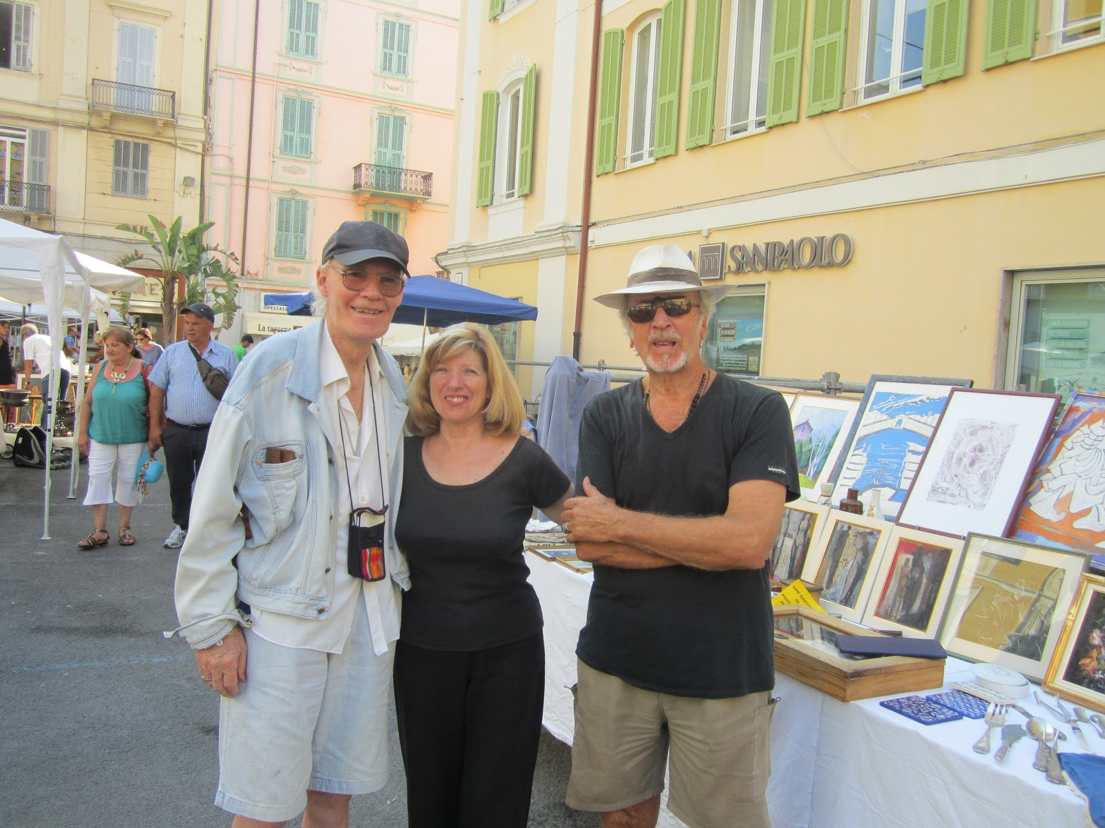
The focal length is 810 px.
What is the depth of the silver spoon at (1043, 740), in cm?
193.4
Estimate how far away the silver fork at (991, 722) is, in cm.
202.0
